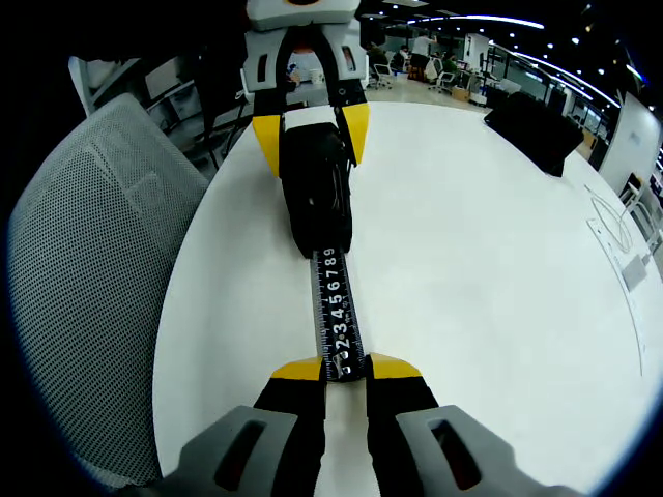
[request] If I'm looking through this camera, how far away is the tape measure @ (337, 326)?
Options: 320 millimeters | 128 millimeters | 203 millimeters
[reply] 128 millimeters
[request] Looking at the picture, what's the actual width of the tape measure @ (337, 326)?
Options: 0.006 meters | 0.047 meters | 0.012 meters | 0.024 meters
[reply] 0.024 meters
